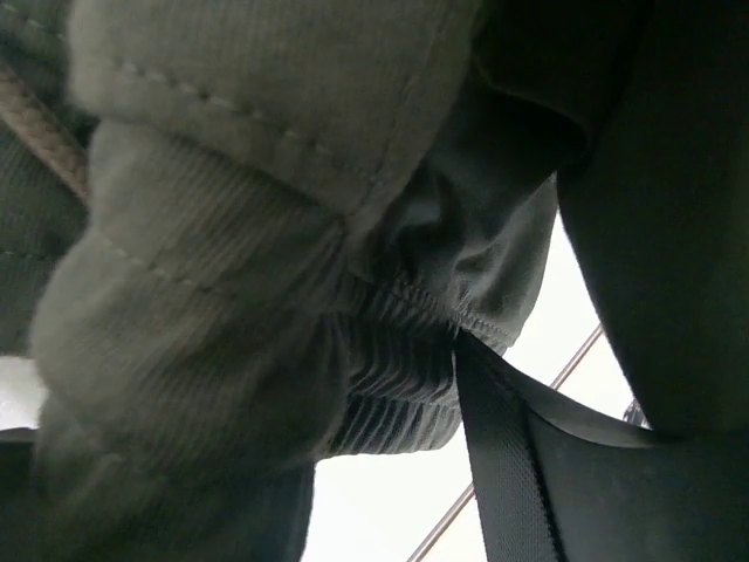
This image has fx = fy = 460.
Looking at the image, is the brown drawstring at <25, 114> situated on the gripper's left or right? Reply in plain English.
Relative to the end effector, the brown drawstring at <25, 114> falls on the left.
